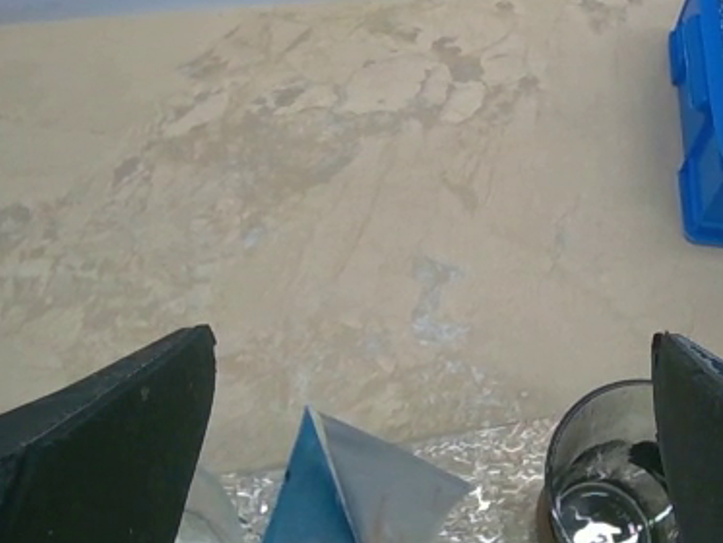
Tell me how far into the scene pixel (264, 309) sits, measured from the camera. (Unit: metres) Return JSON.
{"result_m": 0.445}
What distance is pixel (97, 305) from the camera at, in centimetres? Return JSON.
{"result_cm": 45.2}
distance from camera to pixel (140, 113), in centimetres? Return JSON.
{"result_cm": 52.1}
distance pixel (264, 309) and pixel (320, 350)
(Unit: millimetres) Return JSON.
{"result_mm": 42}
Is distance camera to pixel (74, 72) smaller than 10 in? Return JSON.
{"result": false}
